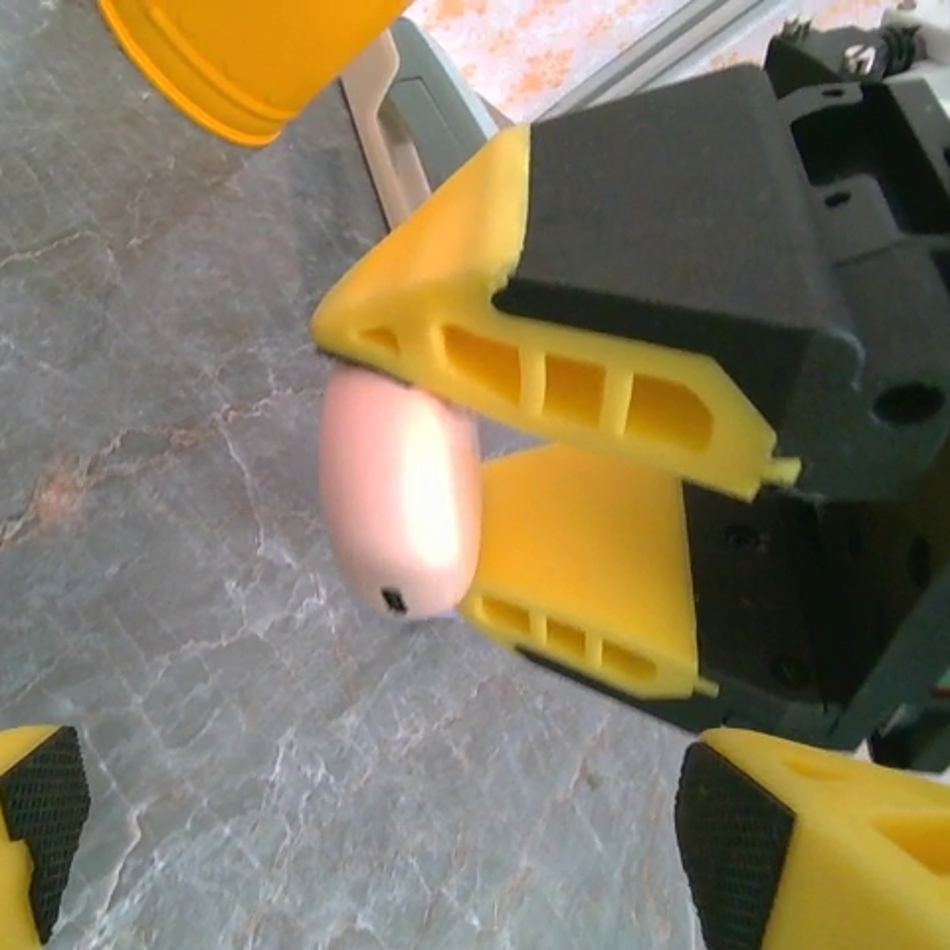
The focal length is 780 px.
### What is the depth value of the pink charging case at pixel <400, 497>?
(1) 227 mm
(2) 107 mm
(2)

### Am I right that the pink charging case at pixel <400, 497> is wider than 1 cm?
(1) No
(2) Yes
(2)

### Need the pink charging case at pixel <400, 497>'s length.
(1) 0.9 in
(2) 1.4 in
(2)

